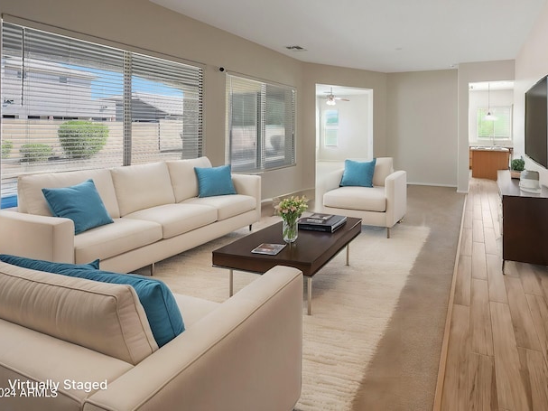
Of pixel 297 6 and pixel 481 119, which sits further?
pixel 481 119

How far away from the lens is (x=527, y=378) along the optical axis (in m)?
2.09

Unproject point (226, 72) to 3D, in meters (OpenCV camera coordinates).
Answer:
(-0.69, -1.92, 6.23)

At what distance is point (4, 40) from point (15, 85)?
0.35 meters

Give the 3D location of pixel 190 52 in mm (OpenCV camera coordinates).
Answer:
(-1070, -1945, 5486)

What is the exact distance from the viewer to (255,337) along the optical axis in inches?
53.2

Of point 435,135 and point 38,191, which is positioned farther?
point 435,135

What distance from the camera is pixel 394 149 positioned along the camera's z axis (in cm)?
1013

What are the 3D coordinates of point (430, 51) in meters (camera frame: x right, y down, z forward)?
(2.76, -2.71, 7.55)

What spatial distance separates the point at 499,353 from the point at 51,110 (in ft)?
13.1

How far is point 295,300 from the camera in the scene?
1677mm

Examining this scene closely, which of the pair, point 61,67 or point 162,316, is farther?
point 61,67

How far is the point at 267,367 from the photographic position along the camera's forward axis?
146cm

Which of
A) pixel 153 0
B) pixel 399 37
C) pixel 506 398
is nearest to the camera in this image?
pixel 506 398

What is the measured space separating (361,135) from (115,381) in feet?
46.7

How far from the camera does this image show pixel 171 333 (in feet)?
4.01

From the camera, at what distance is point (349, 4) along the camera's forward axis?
16.2 ft

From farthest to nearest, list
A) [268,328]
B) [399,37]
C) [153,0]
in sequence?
1. [399,37]
2. [153,0]
3. [268,328]

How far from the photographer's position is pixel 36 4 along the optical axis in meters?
3.70

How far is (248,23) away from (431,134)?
5.64 m

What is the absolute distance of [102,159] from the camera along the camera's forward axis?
4510 mm

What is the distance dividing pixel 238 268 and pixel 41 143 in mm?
2303

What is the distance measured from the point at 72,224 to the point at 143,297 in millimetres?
2032
